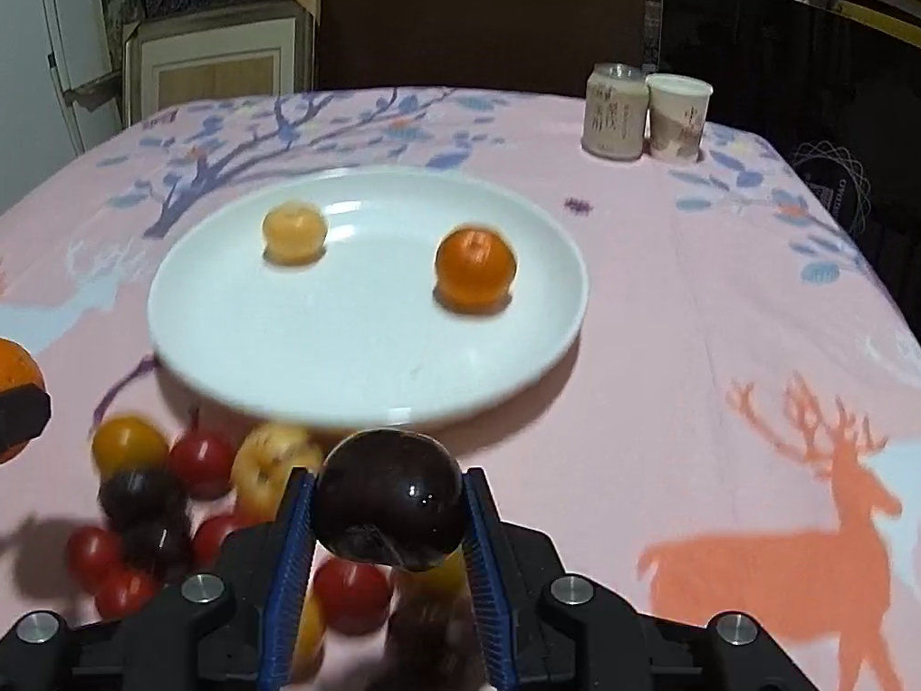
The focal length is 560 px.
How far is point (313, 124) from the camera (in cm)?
62.1
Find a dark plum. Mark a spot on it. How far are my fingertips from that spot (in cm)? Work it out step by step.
Where the fingertips would meet: at (394, 497), depth ≈ 12.9 cm
Dark plum: at (391, 508), depth ≈ 10.0 cm
Ahead = object depth − fingertip depth = 10.0 − 12.9 = -2.9 cm
Right of the fingertips ≈ -0.1 cm
Down from the fingertips ≈ -0.6 cm
Total distance = √(ahead² + right² + down²) = √((-2.9)² + (-0.1)² + (-0.6)²) = 3.0 cm
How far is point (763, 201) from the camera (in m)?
0.426
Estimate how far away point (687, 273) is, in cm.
35.1
